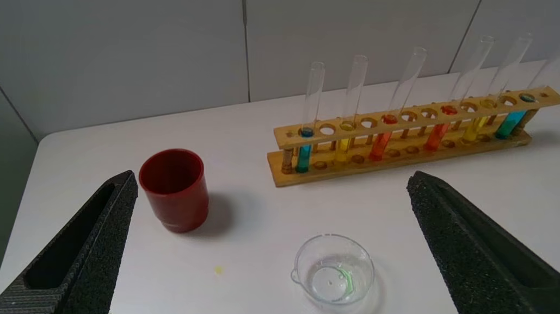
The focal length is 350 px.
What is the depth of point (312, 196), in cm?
50.7
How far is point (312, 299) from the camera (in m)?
0.412
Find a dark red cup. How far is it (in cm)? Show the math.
Location: (171, 174)
Endpoints: (167, 150), (180, 232)
Span in pixels = √((180 - 167)² + (232 - 150)²) = 83 px
Actual span ≈ 11.1 cm
Distance from the camera = focal length · actual span / span in pixels = 350 · 11.1 / 83 = 46.8 cm
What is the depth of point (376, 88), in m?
0.653
